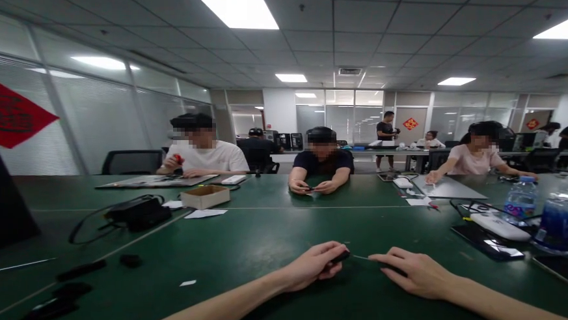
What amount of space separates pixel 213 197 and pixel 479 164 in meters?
1.79

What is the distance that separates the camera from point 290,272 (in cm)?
32.0

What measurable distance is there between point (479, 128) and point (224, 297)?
1.72 metres

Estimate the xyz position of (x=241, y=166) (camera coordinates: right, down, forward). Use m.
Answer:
(-0.296, 0.071, 1.694)

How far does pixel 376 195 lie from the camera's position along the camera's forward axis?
38.40 inches

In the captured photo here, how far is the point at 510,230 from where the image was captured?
1.177 ft

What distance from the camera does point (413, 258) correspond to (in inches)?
11.23

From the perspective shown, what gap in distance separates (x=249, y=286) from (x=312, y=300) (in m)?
0.11

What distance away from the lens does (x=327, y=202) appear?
0.88m

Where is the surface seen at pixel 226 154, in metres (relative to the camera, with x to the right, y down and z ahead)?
(-0.391, -0.053, 1.687)

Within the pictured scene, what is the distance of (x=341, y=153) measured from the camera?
4.040 ft

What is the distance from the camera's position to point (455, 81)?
3609 mm

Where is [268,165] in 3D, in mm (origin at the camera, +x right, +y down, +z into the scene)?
(-185, 97, 3008)

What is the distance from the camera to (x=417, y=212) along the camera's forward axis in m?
0.89

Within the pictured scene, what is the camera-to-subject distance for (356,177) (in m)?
1.27
